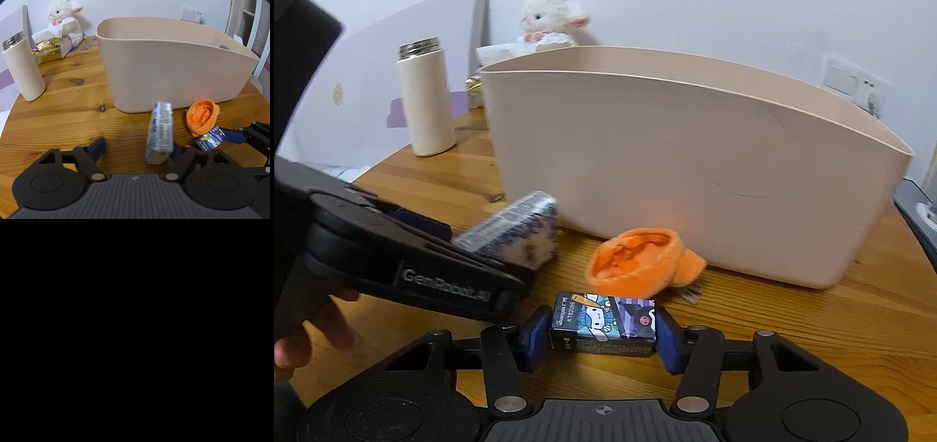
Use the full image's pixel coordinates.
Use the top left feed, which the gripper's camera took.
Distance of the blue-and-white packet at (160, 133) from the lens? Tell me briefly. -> The blue-and-white packet at (160, 133) is at a depth of 11.8cm.
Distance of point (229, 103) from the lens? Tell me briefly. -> Point (229, 103) is at a depth of 21.4cm.
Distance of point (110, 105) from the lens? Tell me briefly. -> Point (110, 105) is at a depth of 20.5cm.
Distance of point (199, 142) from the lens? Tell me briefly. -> Point (199, 142) is at a depth of 13.7cm.
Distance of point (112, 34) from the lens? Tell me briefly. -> Point (112, 34) is at a depth of 24.0cm.
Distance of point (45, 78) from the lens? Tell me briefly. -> Point (45, 78) is at a depth of 26.9cm.
